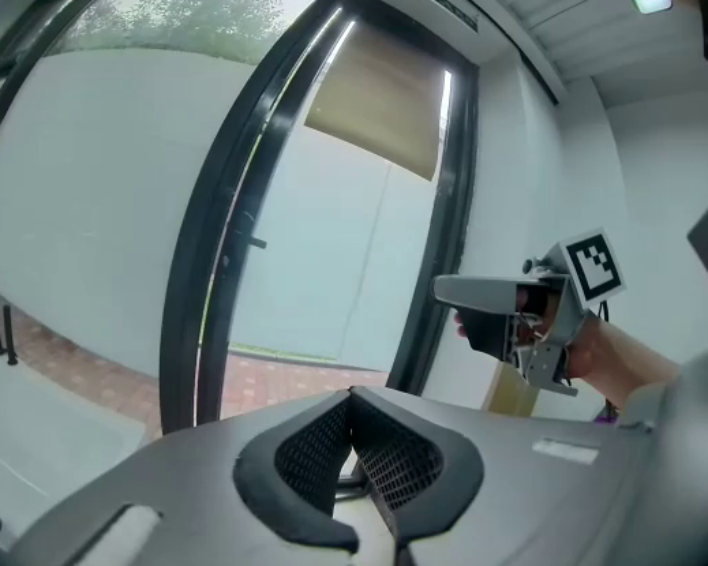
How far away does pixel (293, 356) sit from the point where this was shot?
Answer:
Roughly 697 millimetres from the viewpoint.
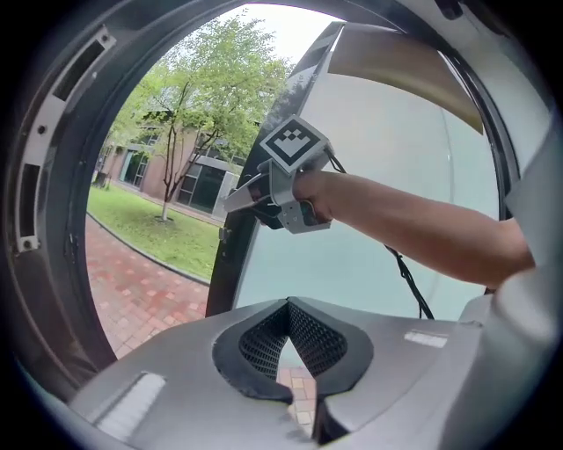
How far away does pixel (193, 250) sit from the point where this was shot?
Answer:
Roughly 2298 millimetres from the viewpoint.
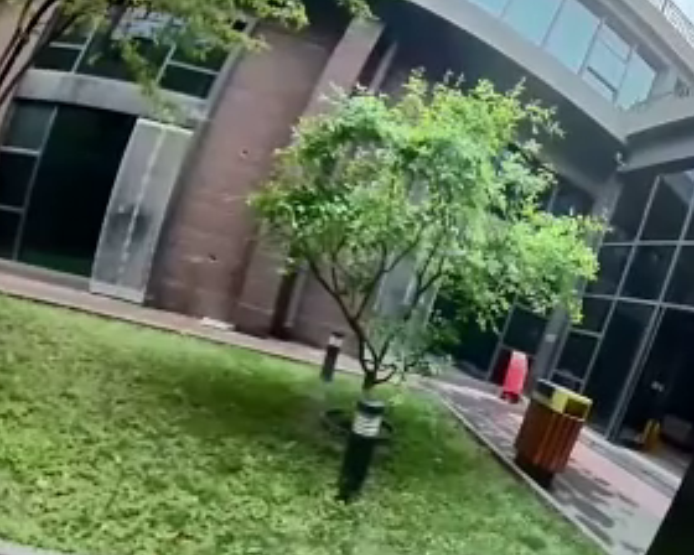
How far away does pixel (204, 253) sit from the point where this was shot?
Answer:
Roughly 6011 millimetres from the viewpoint.
